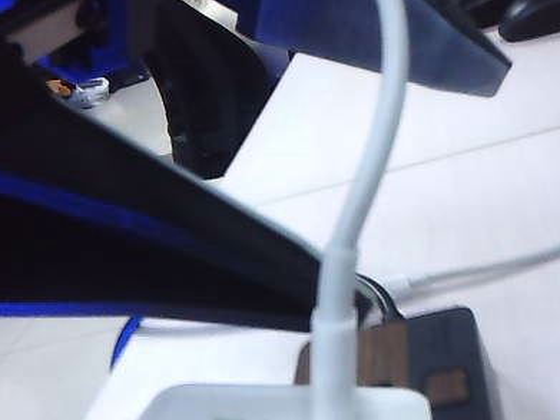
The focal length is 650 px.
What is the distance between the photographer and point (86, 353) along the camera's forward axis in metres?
1.76

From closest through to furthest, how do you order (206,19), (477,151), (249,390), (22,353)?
1. (249,390)
2. (477,151)
3. (206,19)
4. (22,353)

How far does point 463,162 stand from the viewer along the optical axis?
0.42 m

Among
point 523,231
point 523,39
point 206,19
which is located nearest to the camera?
point 523,231

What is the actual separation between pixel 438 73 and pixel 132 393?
0.798 feet

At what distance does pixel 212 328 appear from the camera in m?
0.36

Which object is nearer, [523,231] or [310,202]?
[523,231]

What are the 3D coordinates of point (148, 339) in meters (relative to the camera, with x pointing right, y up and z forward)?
(-0.073, -0.072, 0.374)

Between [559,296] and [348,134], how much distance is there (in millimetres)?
292

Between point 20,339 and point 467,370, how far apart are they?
198.8 centimetres

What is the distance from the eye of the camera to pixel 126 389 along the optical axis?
340 millimetres

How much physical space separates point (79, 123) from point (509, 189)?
0.31 m

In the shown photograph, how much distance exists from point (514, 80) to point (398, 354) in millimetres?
351

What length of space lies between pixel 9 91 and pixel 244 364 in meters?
0.24

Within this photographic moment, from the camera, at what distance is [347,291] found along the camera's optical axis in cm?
9.0

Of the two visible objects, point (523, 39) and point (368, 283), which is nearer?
point (368, 283)

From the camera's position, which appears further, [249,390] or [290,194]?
[290,194]

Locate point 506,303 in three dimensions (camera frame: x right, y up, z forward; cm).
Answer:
(10.1, -4.2, 28.4)

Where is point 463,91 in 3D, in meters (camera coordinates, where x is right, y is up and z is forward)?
(0.046, 0.030, 0.159)

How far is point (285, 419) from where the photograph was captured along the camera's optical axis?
0.09 m

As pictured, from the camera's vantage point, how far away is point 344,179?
462 millimetres

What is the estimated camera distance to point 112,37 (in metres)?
0.15

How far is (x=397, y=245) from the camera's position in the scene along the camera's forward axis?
1.180 ft
